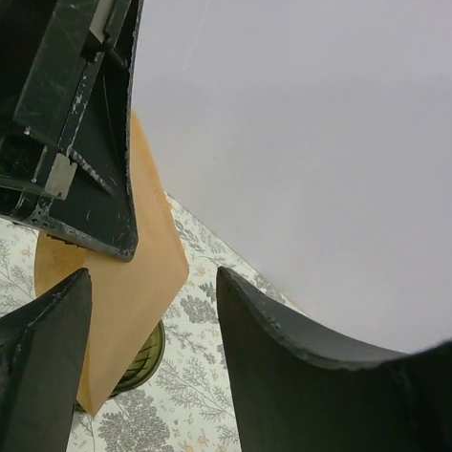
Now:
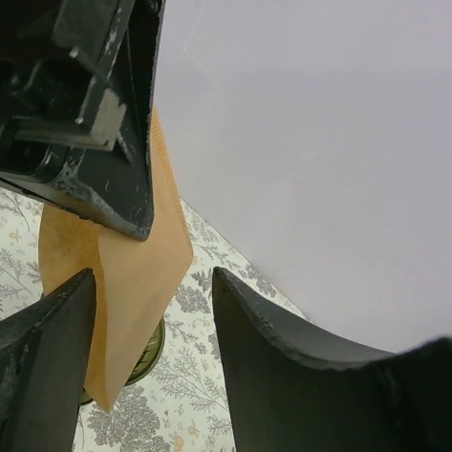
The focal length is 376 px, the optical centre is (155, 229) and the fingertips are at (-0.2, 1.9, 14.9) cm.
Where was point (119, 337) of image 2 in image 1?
[106, 351]
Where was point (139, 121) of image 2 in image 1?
[118, 158]
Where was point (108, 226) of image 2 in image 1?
[92, 250]
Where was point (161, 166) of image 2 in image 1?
[152, 189]
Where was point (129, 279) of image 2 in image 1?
[117, 295]
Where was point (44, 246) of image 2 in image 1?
[39, 266]
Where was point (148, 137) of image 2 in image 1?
[128, 170]
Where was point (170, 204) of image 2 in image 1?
[161, 225]
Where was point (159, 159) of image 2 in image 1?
[150, 183]
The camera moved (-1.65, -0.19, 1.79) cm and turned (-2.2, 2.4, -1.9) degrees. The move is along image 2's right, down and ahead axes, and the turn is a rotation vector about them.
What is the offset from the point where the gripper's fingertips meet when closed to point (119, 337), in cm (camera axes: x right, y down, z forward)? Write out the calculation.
Same point in image 1: (106, 351)
Lens distortion: small
Without the rotation = (106, 351) rotated by (2.2, -2.4, 1.9) degrees = (87, 334)
Disparity in x = 87 - 119 = -32 px
Pixels from centre = 87 - 155 = -68 px
Depth = (focal length * move right - pixels from centre * move ahead) / disparity = (376 * (-1.65) - (-68) * 1.79) / (-32) = (-620.4 - (-121.72)) / (-32) = -498.68 / (-32) = 15.6 cm
Right of the camera = (x - centre x) * depth / focal length = (119 - 155) * 15.6 / 376 = -1.5 cm
Down from the camera = (y - centre y) * depth / focal length = (337 - 229) * 15.6 / 376 = 4.5 cm
Offset = (right, down, depth) - fingertips = (-1.5, 4.5, 15.6) - (-0.2, 1.9, 14.9) = (-1.3, 2.6, 0.7) cm
Between the fingers? no
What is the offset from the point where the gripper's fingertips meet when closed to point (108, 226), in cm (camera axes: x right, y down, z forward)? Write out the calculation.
Same point in image 1: (92, 250)
Lens distortion: small
Without the rotation = (92, 250) rotated by (2.2, -2.4, 1.9) degrees = (75, 233)
Disparity in x = 75 - 108 = -33 px
Pixels from centre = 75 - 155 = -80 px
Depth = (focal length * move right - pixels from centre * move ahead) / disparity = (376 * (-1.65) - (-80) * 1.79) / (-33) = (-620.4 - (-143.2)) / (-33) = -477.2 / (-33) = 14.5 cm
Right of the camera = (x - centre x) * depth / focal length = (108 - 155) * 14.5 / 376 = -1.8 cm
Down from the camera = (y - centre y) * depth / focal length = (226 - 229) * 14.5 / 376 = -0.1 cm
Offset = (right, down, depth) - fingertips = (-1.8, -0.1, 14.5) - (-0.2, 1.9, 14.9) = (-1.6, -2.0, -0.4) cm
Between the fingers? maybe
